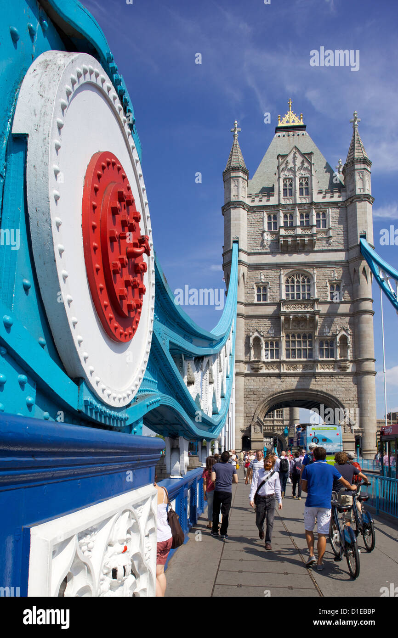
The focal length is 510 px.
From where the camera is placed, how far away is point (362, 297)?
109 ft

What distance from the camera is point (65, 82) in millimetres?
1812

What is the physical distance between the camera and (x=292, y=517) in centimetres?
952

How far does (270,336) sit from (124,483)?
32.0 m

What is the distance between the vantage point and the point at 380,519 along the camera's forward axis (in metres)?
9.39

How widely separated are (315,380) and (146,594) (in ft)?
104

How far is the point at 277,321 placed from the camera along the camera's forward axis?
111 ft

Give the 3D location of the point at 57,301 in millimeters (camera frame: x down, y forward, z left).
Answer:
(-58, 1715, 481)

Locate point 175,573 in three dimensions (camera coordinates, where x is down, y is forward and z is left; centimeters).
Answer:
(255, 505, 23)

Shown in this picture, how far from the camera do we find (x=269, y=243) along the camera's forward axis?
35.7m

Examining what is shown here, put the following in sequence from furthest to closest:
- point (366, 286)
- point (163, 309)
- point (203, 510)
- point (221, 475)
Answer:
point (366, 286)
point (203, 510)
point (221, 475)
point (163, 309)

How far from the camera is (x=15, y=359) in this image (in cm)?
146

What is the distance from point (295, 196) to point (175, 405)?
1348 inches

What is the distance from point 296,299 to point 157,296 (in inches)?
1202

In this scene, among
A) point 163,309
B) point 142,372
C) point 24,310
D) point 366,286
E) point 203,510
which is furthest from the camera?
point 366,286

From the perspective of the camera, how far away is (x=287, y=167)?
37.6 metres

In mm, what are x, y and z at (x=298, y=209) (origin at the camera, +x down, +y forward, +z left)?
(-7910, 36344, -7117)

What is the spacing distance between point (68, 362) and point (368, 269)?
112 ft

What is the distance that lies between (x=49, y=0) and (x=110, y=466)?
174cm

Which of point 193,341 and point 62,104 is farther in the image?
point 193,341

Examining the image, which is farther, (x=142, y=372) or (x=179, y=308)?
(x=179, y=308)

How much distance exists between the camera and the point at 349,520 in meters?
5.80

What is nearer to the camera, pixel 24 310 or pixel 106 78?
pixel 24 310
